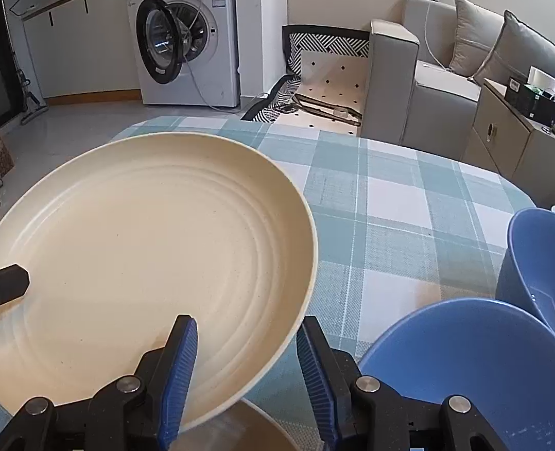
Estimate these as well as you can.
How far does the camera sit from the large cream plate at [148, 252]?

Around 16.6 centimetres.

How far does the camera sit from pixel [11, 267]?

Around 12.5 centimetres.

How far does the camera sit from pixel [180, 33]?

Around 115.6 centimetres.

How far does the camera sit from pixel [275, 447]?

Around 14.0 centimetres.

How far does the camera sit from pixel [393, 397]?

Around 7.0 centimetres.

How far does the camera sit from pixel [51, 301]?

Around 13.7 centimetres.

